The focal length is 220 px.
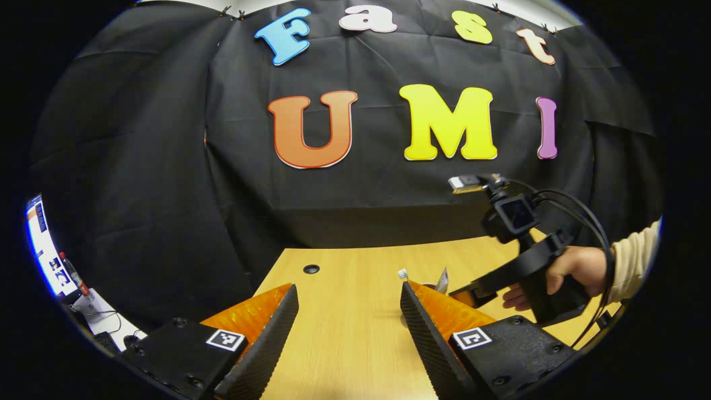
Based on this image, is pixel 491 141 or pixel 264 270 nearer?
pixel 491 141

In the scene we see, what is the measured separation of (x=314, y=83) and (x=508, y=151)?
2.449 feet

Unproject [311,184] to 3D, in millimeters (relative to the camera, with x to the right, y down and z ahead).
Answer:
(-143, -59, 691)

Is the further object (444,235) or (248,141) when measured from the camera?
(444,235)

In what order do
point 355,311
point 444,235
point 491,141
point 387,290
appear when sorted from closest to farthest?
point 355,311 → point 387,290 → point 491,141 → point 444,235

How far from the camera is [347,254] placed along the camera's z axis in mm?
735

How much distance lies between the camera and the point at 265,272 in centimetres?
79.4

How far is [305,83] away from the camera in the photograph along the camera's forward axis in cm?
61.5

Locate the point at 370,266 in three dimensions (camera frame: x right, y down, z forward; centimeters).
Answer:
(5.0, 24.3, 65.7)

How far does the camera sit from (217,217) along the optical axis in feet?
2.199

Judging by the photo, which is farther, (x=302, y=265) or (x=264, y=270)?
(x=264, y=270)

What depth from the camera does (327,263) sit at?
685 mm

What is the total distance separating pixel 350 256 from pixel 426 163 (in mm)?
441

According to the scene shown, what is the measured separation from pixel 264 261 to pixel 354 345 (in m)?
0.565

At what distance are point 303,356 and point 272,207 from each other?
54.0 cm

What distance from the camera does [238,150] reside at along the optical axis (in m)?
0.644

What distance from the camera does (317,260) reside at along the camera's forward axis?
0.705 meters

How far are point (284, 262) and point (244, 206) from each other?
0.895ft

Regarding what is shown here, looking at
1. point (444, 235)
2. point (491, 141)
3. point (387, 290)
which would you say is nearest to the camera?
point (387, 290)

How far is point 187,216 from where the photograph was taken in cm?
56.0

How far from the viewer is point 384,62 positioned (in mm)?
582

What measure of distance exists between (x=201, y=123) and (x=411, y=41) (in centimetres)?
82.8

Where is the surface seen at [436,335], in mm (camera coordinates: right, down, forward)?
(38, 72, 76)
